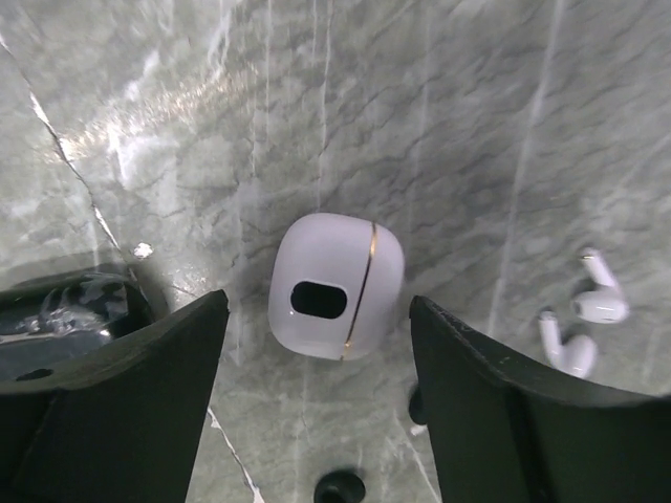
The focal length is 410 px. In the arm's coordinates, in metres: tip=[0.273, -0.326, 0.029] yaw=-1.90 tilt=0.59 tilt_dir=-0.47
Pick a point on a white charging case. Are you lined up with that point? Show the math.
White charging case: pixel (337, 283)
Spot straight below the gripper: (317, 302)
Error right in the picture ≈ 0.006 m
Error up in the picture ≈ 0.011 m
Picture right, in the arm's axes = (cos(yaw), sin(yaw)) = (cos(-1.90), sin(-1.90)) = (-0.323, -0.946)
Picture up, in the arm's axes = (-sin(yaw), cos(yaw)) = (0.946, -0.323)
Move = error right × picture right + error up × picture up = 0.006 × (-0.323, -0.946) + 0.011 × (0.946, -0.323) = (0.008, -0.009) m
New position = tip + move = (0.273, -0.326) + (0.008, -0.009) = (0.281, -0.335) m
Distance to move = √(0.008² + (-0.009)²) = 0.012 m
Lined up (within 0.02 m)? 0.012 < 0.02, so yes
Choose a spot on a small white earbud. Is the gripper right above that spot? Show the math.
Small white earbud: pixel (574, 356)
Spot straight below the gripper: (317, 302)
Error right in the picture ≈ 0.105 m
Error up in the picture ≈ -0.029 m
Picture right, in the arm's axes = (cos(yaw), sin(yaw)) = (cos(-1.90), sin(-1.90)) = (-0.323, -0.946)
Picture up, in the arm's axes = (-sin(yaw), cos(yaw)) = (0.946, -0.323)
Move = error right × picture right + error up × picture up = 0.105 × (-0.323, -0.946) + (-0.029) × (0.946, -0.323) = (-0.061, -0.090) m
New position = tip + move = (0.273, -0.326) + (-0.061, -0.090) = (0.212, -0.416) m
Distance to move = √((-0.061)² + (-0.090)²) = 0.109 m
Lined up (within 0.02 m)? 0.109 ≥ 0.02, so no
